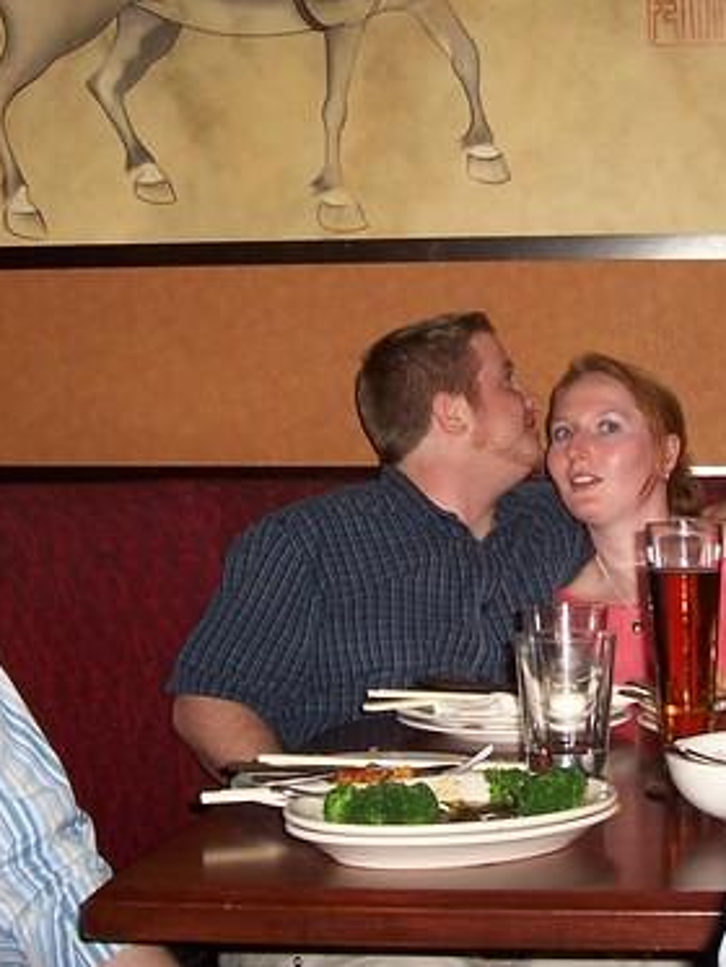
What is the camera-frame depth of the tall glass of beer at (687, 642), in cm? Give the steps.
Edges: (684, 518), (677, 740)
True size across the view ≈ 23.3 cm
Apparent size = √((684 - 677)² + (740 - 518)²) = 222 px
Focal length ≈ 1780 px
Depth = focal length × true size / apparent size = 1780 × 23.3 / 222 = 186.8 cm
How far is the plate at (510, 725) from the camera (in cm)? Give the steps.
Edges: (403, 726), (634, 713)
True size across the view ≈ 24.2 cm
Apparent size = √((634 - 403)² + (726 - 713)²) = 231 px
Depth = focal length × true size / apparent size = 1780 × 24.2 / 231 = 186.5 cm
